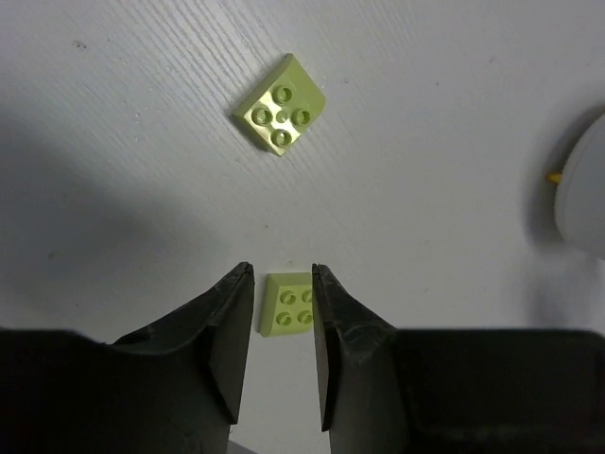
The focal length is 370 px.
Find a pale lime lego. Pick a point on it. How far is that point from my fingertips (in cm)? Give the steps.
Where the fingertips would meet: at (281, 272), depth ≈ 14.9 cm
Pale lime lego: at (287, 305), depth ≈ 24.6 cm
Forward = object depth - fingertip depth = 24.6 - 14.9 = 9.7 cm
Right of the fingertips ≈ 0.0 cm
Down from the fingertips ≈ 3.3 cm
Straight-line distance = √(forward² + right² + down²) = √(9.7² + 0.0² + 3.3²) = 10.2 cm
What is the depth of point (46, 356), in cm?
3.2
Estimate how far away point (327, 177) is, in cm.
24.7
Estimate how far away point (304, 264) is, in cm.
26.4
